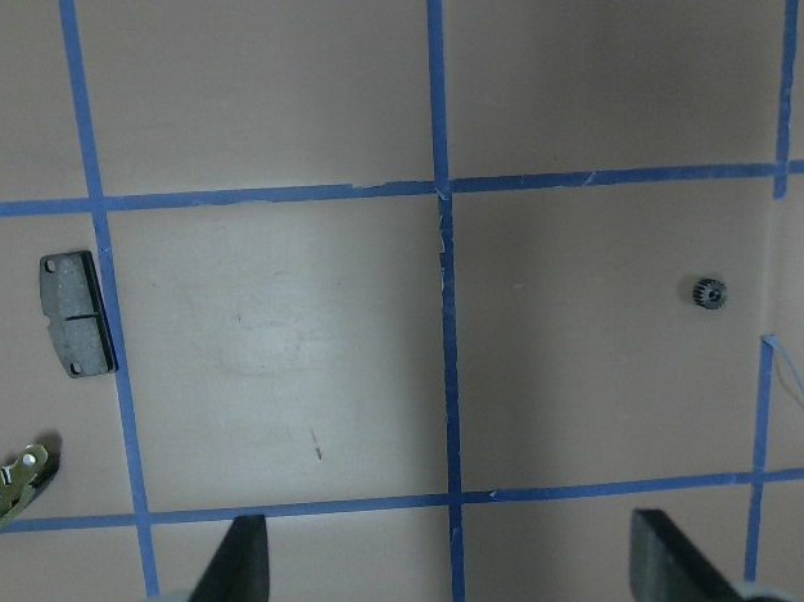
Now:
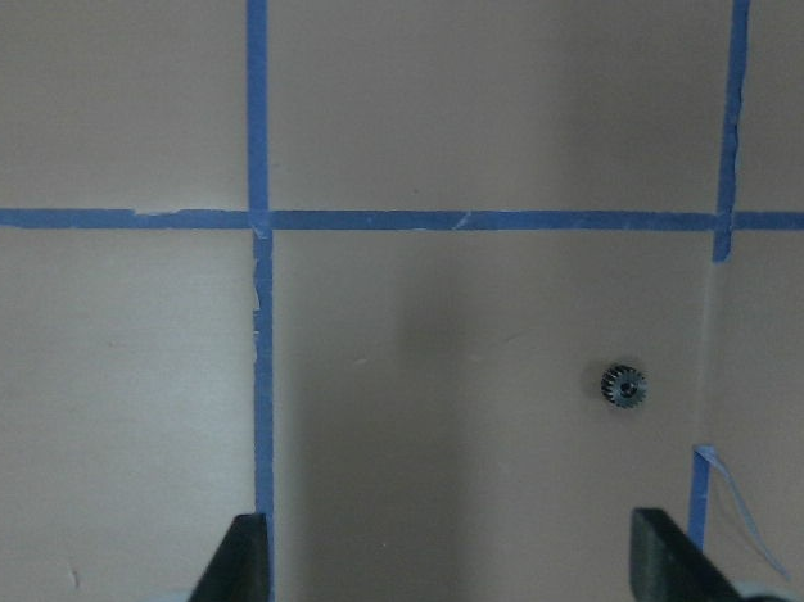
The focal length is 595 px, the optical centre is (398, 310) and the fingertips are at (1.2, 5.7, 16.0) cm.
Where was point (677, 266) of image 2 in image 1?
[747, 203]
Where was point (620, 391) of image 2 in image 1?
[708, 297]
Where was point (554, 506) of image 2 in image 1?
[661, 385]
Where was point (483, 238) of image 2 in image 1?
[604, 190]
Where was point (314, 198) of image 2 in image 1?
[481, 168]
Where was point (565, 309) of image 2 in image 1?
[666, 240]
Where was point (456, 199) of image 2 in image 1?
[584, 163]
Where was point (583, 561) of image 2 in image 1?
[683, 425]
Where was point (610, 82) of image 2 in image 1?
[694, 70]
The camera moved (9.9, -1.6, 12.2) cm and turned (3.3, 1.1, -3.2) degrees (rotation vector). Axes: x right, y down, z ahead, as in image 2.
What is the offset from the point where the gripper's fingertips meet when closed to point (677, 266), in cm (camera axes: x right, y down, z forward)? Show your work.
Match in image 1: (747, 203)
Lens distortion: small
Without the rotation = (747, 203) rotated by (-3.3, -1.1, 3.2) degrees = (734, 258)
Shift in x = 734 − 677 = 57 px
Pixels from centre = 734 − 398 = 336 px
Depth = (focal length × move right − pixels from centre × move ahead) ÷ shift = (595 × 9.9 − 336 × 12.2) ÷ 57 = (5890.5 − 4099.2) ÷ 57 = 1791.3 ÷ 57 = 31.4 cm
Right of the camera = (x − centre x) × depth ÷ focal length = (677 − 398) × 31.4 ÷ 595 = 14.7 cm
Down from the camera = (y − centre y) × depth ÷ focal length = (266 − 310) × 31.4 ÷ 595 = -2.3 cm
Offset = (right, down, depth) − fingertips = (14.7, -2.3, 31.4) − (1.2, 5.7, 16.0) = (13.5, -8.0, 15.4) cm
Between the fingers? no
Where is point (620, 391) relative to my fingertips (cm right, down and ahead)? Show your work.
Match in image 1: (708, 297)
Lens distortion: small
Without the rotation = (708, 297) rotated by (-3.3, -1.1, 3.2) degrees = (693, 348)
Shift in x = 693 − 620 = 73 px
Pixels from centre = 693 − 398 = 295 px
Depth = (focal length × move right − pixels from centre × move ahead) ÷ shift = (595 × 9.9 − 295 × 12.2) ÷ 73 = (5890.5 − 3599) ÷ 73 = 2291.5 ÷ 73 = 31.4 cm
Right of the camera = (x − centre x) × depth ÷ focal length = (620 − 398) × 31.4 ÷ 595 = 11.7 cm
Down from the camera = (y − centre y) × depth ÷ focal length = (391 − 310) × 31.4 ÷ 595 = 4.3 cm
Offset = (right, down, depth) − fingertips = (11.7, 4.3, 31.4) − (1.2, 5.7, 16.0) = (10.5, -1.4, 15.4) cm
Between the fingers? no
